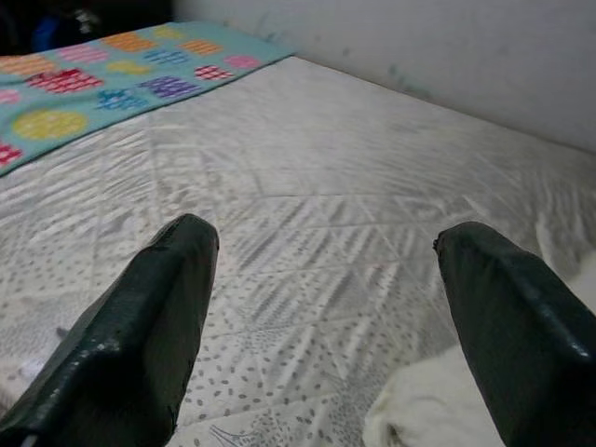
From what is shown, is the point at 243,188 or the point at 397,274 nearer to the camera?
the point at 397,274

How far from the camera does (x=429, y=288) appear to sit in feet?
2.071

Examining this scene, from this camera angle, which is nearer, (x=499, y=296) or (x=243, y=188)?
(x=499, y=296)

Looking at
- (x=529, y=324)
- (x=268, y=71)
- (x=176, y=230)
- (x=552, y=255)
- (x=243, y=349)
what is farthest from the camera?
(x=268, y=71)

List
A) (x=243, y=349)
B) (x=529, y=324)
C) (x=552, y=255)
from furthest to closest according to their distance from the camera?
(x=552, y=255) → (x=243, y=349) → (x=529, y=324)

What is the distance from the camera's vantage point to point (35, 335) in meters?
0.457

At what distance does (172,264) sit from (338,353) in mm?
474

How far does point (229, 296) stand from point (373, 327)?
0.704 ft

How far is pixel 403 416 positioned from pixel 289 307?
8.44 inches

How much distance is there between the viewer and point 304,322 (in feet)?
1.754

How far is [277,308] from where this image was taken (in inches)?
21.45

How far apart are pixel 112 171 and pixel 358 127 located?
65.0cm

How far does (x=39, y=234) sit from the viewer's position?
0.582m

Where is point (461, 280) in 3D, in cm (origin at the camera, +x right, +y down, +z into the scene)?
(3.9, 1.5, 9.1)

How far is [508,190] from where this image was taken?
0.937 metres

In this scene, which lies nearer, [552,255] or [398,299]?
[398,299]

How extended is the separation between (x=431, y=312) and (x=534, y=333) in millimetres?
568

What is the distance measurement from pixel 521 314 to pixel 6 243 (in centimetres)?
68.5

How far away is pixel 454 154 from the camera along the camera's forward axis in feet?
3.419

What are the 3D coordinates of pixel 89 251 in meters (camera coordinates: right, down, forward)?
(-0.320, 0.049, 0.570)

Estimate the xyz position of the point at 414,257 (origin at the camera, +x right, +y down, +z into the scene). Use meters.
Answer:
(0.207, 0.068, 0.684)

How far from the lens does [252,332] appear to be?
1.665 ft

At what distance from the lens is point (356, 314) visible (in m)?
0.562
